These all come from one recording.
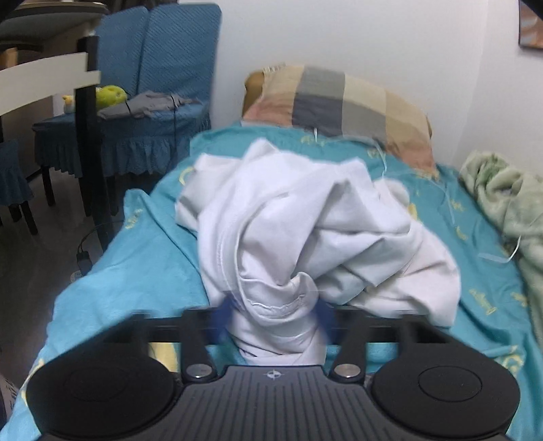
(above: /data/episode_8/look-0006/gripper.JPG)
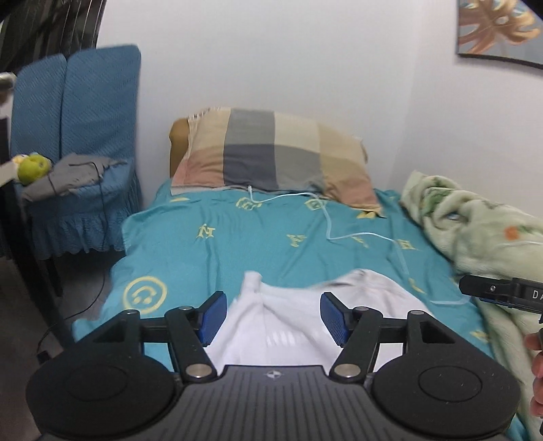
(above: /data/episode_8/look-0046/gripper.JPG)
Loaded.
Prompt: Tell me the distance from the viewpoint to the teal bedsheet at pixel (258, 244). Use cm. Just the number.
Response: 42.7

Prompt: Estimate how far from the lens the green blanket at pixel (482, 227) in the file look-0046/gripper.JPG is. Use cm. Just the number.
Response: 47.2

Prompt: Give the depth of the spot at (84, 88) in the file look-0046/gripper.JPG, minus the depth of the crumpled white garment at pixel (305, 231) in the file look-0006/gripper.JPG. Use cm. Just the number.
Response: 46.1

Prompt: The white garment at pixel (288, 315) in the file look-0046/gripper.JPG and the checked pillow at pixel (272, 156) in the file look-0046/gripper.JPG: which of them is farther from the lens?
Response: checked pillow

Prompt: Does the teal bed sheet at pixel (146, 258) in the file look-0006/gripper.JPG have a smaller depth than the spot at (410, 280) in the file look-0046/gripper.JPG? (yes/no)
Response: Yes

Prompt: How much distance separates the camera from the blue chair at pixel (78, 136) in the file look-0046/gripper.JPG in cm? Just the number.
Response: 70.4

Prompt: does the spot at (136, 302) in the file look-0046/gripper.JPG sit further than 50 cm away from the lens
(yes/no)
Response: No

